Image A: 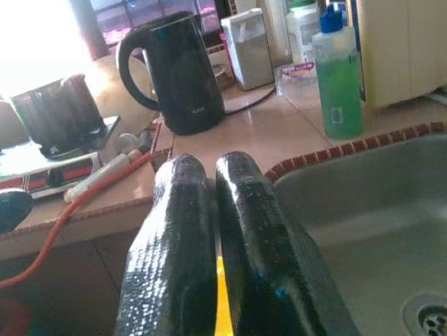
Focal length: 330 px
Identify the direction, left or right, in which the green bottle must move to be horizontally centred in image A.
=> left
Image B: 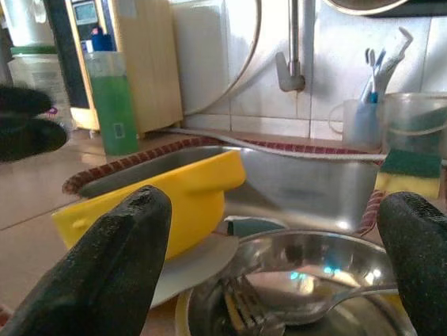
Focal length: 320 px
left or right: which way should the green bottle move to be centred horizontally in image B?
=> right
